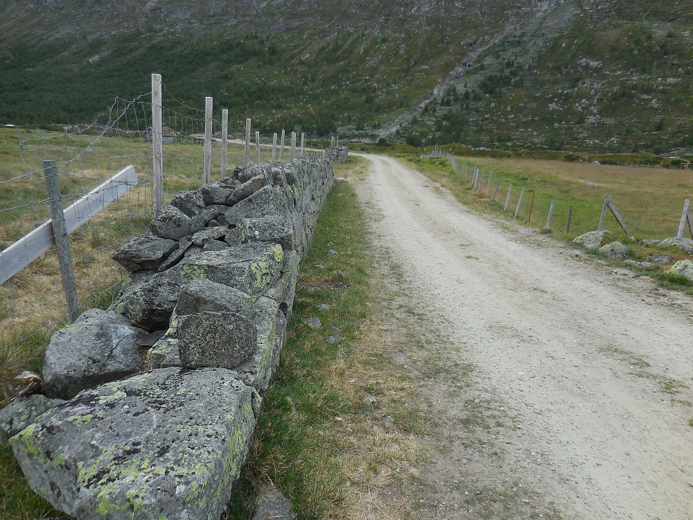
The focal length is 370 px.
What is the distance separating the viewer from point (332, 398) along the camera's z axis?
15.9 feet

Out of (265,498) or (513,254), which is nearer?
(265,498)

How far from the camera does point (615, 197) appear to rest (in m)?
26.6

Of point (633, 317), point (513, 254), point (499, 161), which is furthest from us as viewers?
point (499, 161)

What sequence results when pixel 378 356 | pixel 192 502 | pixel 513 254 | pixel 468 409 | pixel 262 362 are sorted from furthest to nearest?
1. pixel 513 254
2. pixel 378 356
3. pixel 468 409
4. pixel 262 362
5. pixel 192 502

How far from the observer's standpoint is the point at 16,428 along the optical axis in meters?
3.12

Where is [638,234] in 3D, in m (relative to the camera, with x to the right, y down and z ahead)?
(11.45, -0.99, 14.67)

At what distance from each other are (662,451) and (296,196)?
8.25 m

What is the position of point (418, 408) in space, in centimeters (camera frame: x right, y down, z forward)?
(95, 195, 491)

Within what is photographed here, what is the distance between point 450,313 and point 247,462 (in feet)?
17.9

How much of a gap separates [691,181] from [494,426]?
43477mm

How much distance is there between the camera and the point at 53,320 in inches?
199

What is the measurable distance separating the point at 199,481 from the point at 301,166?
11130 mm

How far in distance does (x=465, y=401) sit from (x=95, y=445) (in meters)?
4.28

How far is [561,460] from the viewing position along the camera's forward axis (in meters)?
4.18

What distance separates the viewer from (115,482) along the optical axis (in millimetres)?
2273

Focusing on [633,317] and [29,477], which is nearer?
[29,477]

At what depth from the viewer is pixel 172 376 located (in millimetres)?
3246

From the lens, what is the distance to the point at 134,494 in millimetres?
2201

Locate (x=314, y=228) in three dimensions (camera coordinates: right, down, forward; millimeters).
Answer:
(-1139, -1115, 13234)

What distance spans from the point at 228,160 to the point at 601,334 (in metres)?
25.3

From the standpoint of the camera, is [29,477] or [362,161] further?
[362,161]

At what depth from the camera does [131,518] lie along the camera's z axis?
2.17 m
